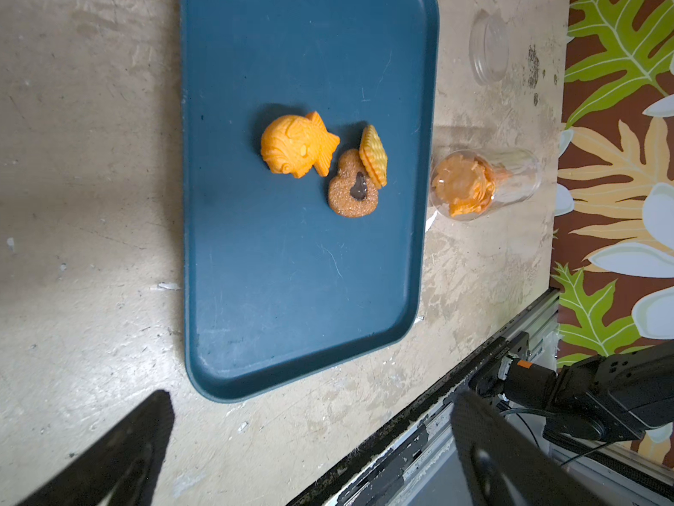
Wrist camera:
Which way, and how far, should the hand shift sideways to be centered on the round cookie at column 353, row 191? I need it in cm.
Best guess: 3.1 cm right.
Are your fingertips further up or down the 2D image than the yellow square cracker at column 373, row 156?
In the 2D image, the fingertips appear further down.
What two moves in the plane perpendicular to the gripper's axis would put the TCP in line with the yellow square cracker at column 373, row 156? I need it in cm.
The gripper should go 4.3 cm right and 5.0 cm up.
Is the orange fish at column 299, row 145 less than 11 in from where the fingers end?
Yes
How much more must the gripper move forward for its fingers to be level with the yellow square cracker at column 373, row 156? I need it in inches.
5.8 in or so.
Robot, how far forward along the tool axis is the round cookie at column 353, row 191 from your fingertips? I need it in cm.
Around 15.1 cm forward.
